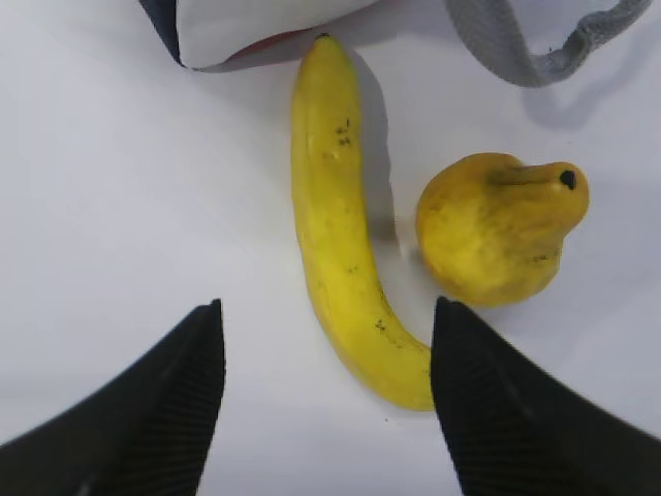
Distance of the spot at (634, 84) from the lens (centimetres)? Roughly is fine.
That's 32 cm.
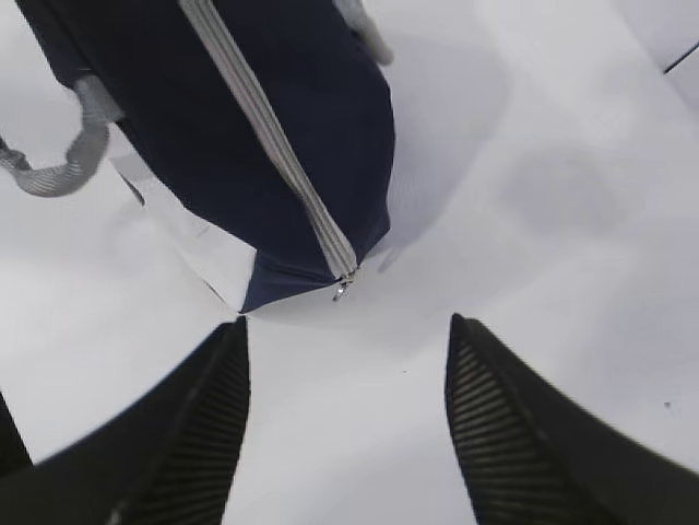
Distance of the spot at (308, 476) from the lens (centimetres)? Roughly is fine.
That's 37 cm.
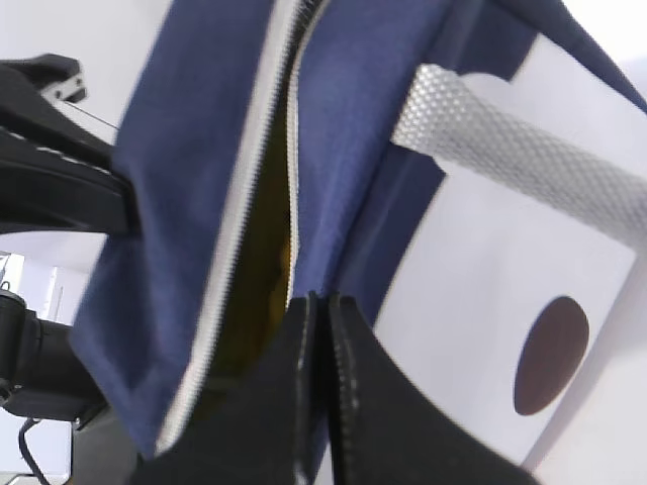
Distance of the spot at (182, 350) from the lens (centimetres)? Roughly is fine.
That's 17 cm.
